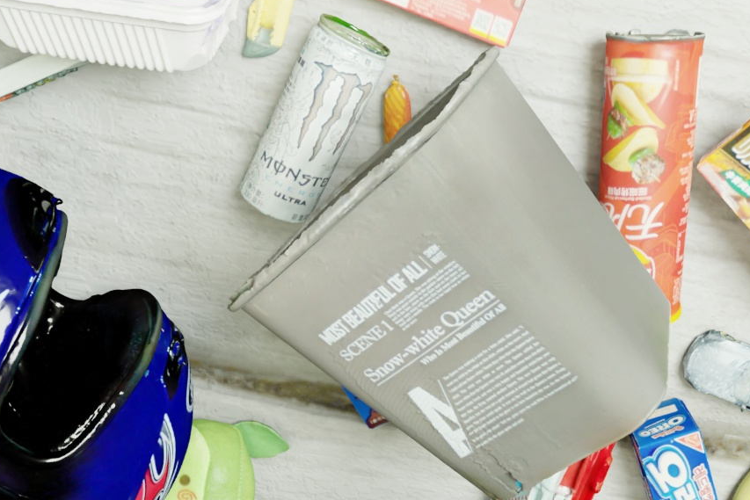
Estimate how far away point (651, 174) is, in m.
0.565
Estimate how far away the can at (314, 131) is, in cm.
59.3
